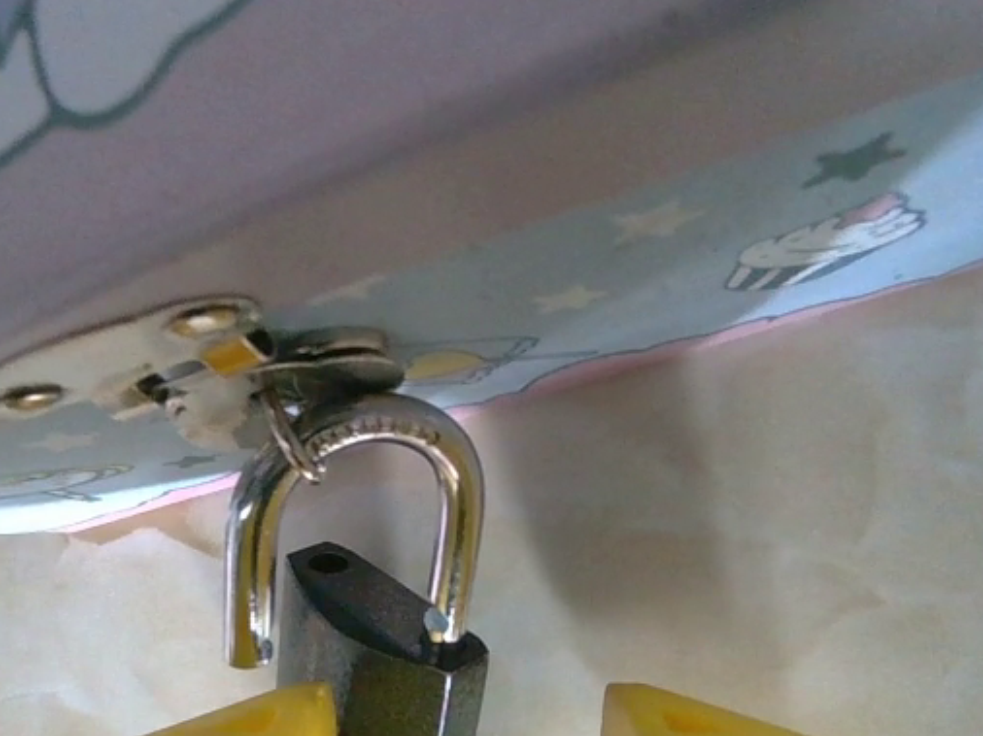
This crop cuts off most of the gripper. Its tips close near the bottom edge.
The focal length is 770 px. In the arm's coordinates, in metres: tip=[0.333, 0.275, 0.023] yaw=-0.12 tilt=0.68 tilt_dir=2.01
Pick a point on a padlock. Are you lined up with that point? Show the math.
Padlock: at (401, 721)
Spot straight below the gripper: (469, 722)
Offset right in the picture ≈ -0.004 m
Offset up in the picture ≈ 0.002 m
Picture right, in the arm's axes = (cos(yaw), sin(yaw)) = (cos(-0.12), sin(-0.12)) = (0.993, -0.120)
Picture up, in the arm's axes = (-sin(yaw), cos(yaw)) = (0.120, 0.993)
Move = offset right * picture right + offset up * picture up = -0.004 * (0.993, -0.120) + 0.002 * (0.120, 0.993) = (-0.004, 0.002) m
Target = tip + move = (0.333, 0.275) + (-0.004, 0.002) = (0.329, 0.277) m
Length of the move = sqrt((-0.004)^2 + 0.002^2) = 0.004 m
Lined up (within 0.02 m)? 0.004 < 0.02, so yes
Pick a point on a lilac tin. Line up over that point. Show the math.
Lilac tin: at (758, 212)
Spot straight below the gripper: (469, 722)
Offset right in the picture ≈ 0.037 m
Offset up in the picture ≈ 0.047 m
Picture right, in the arm's axes = (cos(yaw), sin(yaw)) = (cos(-0.12), sin(-0.12)) = (0.993, -0.120)
Picture up, in the arm's axes = (-sin(yaw), cos(yaw)) = (0.120, 0.993)
Move = offset right * picture right + offset up * picture up = 0.037 * (0.993, -0.120) + 0.047 * (0.120, 0.993) = (0.042, 0.042) m
Target = tip + move = (0.333, 0.275) + (0.042, 0.042) = (0.375, 0.317) m
Length of the move = sqrt(0.042^2 + 0.042^2) = 0.059 m
Lined up to begin with (within 0.02 m)? 0.059 >= 0.02, so no
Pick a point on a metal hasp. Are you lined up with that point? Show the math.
Metal hasp: at (181, 371)
Spot straight below the gripper: (469, 722)
Offset right in the picture ≈ -0.004 m
Offset up in the picture ≈ 0.036 m
Picture right, in the arm's axes = (cos(yaw), sin(yaw)) = (cos(-0.12), sin(-0.12)) = (0.993, -0.120)
Picture up, in the arm's axes = (-sin(yaw), cos(yaw)) = (0.120, 0.993)
Move = offset right * picture right + offset up * picture up = -0.004 * (0.993, -0.120) + 0.036 * (0.120, 0.993) = (0.000, 0.036) m
Target = tip + move = (0.333, 0.275) + (0.000, 0.036) = (0.333, 0.311) m
Length of the move = sqrt(0.000^2 + 0.036^2) = 0.036 m
Lined up (within 0.02 m)? 0.036 >= 0.02, so no
